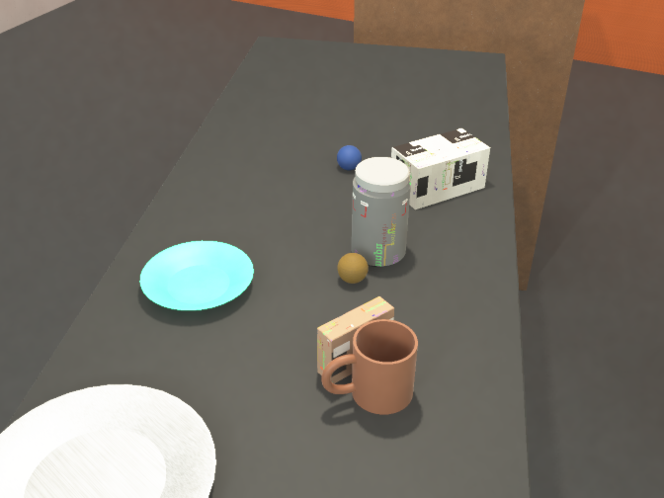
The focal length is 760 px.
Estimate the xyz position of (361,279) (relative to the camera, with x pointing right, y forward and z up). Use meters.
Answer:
(0.038, 0.975, -0.039)

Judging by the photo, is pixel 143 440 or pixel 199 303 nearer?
pixel 143 440

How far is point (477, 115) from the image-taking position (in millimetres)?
1383

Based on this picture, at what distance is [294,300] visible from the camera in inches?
37.88

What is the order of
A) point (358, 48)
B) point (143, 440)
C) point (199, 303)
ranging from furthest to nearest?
point (358, 48)
point (199, 303)
point (143, 440)

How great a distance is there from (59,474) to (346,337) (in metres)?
0.315

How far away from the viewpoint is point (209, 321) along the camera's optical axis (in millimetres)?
931

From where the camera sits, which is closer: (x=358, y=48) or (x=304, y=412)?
(x=304, y=412)

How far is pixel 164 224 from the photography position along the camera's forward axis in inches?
43.18

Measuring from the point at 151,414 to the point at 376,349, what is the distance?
0.250 metres

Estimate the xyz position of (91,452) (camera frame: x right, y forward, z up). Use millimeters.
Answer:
(-241, 768, -204)

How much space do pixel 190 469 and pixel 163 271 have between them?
0.324m

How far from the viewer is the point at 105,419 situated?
79.8 centimetres

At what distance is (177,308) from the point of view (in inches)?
36.14

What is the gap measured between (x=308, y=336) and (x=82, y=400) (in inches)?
10.32

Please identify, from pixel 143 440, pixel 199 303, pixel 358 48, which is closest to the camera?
pixel 143 440

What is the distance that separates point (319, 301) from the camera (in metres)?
0.961

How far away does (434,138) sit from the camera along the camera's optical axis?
1.158m

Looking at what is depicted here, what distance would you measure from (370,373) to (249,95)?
2.649 ft

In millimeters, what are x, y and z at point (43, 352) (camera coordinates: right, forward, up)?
(-826, 2199, -296)

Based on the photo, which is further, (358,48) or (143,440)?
(358,48)

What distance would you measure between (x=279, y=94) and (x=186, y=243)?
519 millimetres

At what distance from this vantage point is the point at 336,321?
2.719 ft
